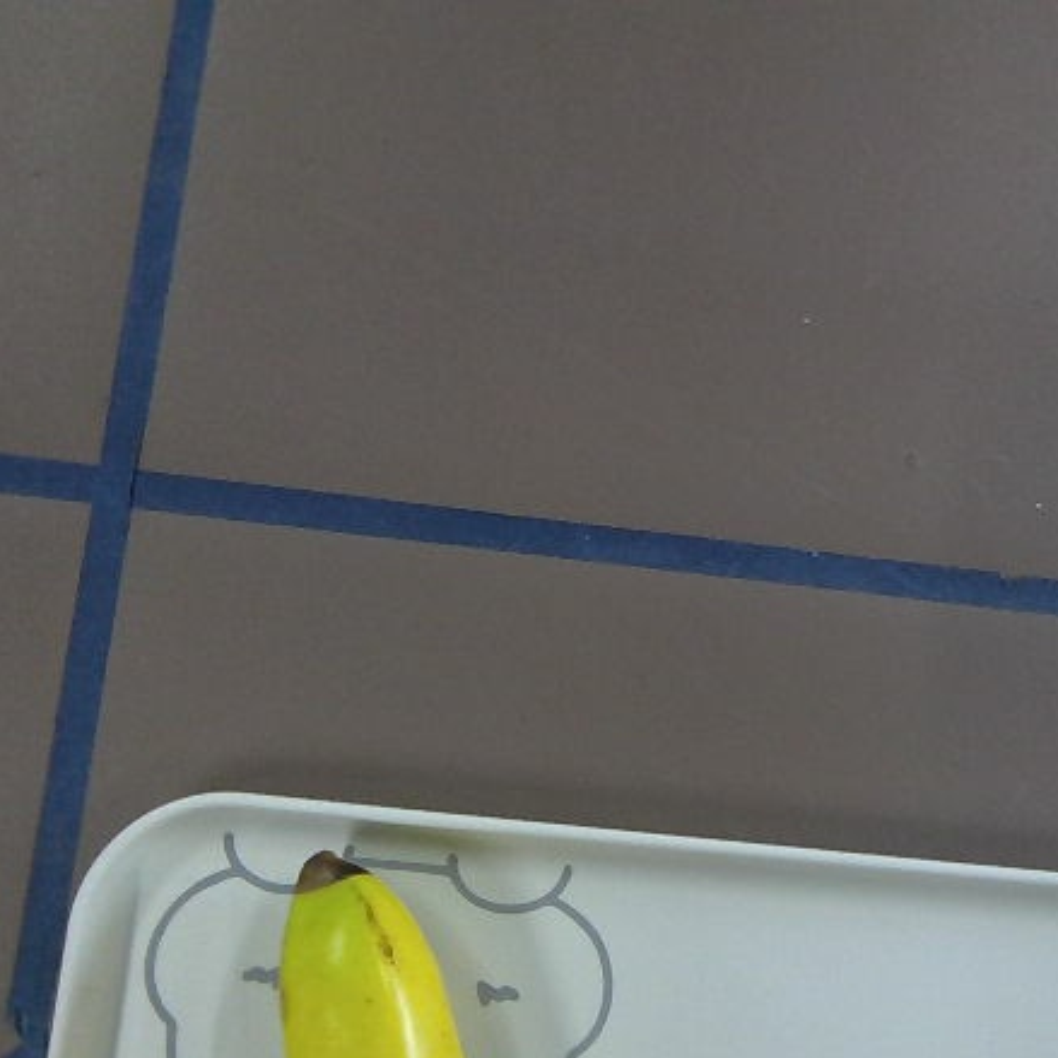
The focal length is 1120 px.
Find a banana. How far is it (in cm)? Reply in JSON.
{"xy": [369, 1037], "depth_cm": 24.7}
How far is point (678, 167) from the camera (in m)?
0.309
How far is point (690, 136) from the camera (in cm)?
31.0
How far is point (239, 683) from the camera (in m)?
0.284
